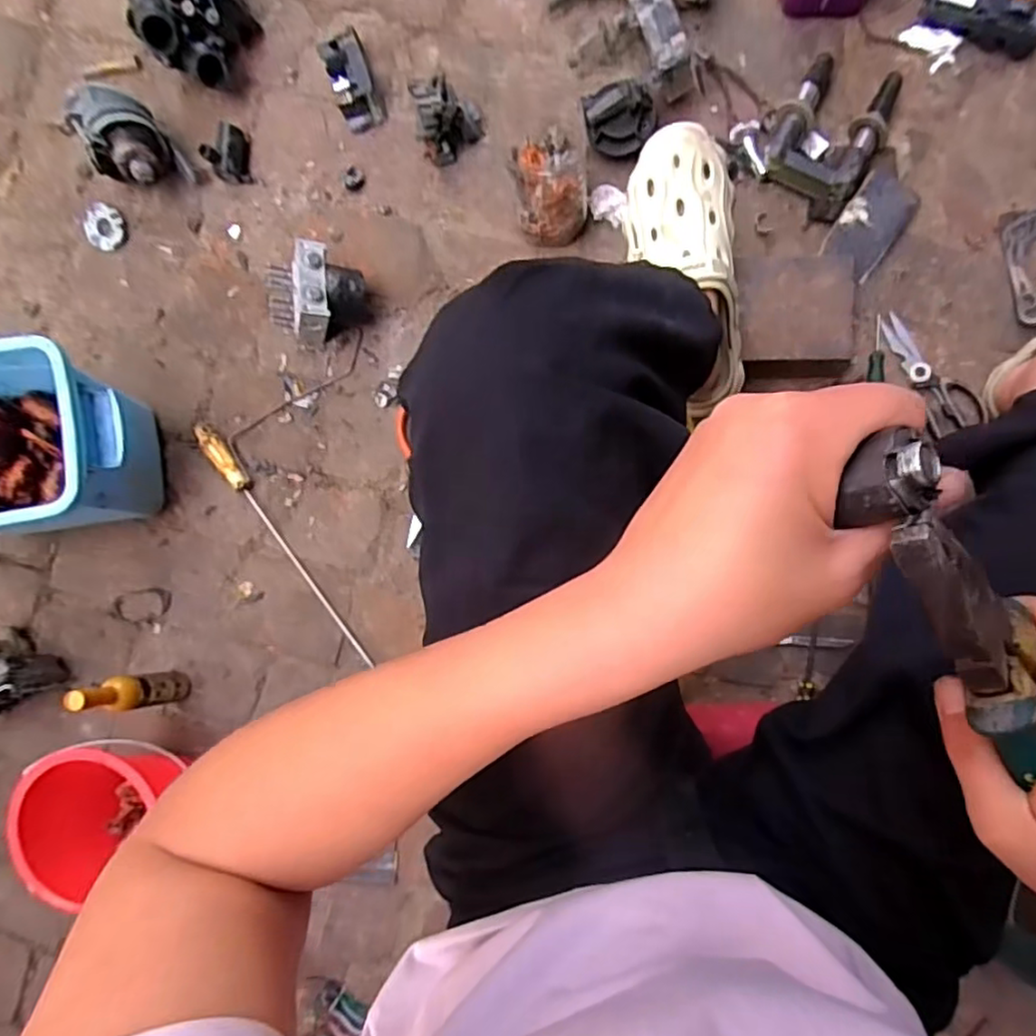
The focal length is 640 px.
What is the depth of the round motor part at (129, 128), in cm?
75.7
